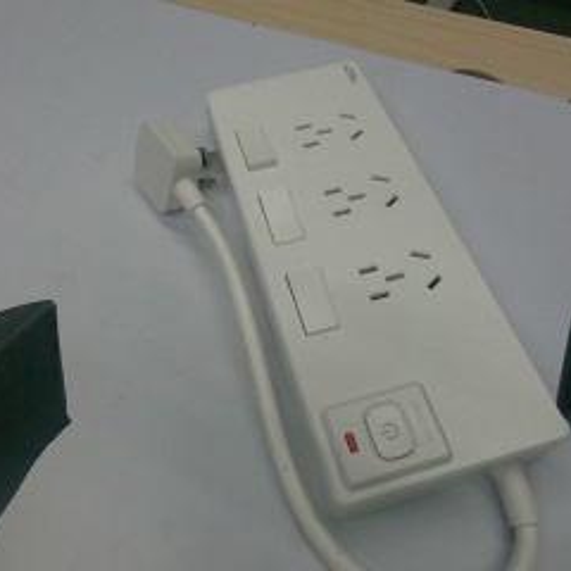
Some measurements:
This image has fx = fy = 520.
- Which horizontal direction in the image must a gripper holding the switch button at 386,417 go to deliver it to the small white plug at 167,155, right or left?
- left
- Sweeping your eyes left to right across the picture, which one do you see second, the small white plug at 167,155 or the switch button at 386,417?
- the switch button
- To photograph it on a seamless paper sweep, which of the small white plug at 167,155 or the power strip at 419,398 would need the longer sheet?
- the power strip
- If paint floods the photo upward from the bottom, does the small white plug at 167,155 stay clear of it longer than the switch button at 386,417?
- yes
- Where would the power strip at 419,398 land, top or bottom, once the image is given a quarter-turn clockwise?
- bottom
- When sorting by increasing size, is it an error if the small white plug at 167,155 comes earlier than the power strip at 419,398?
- no
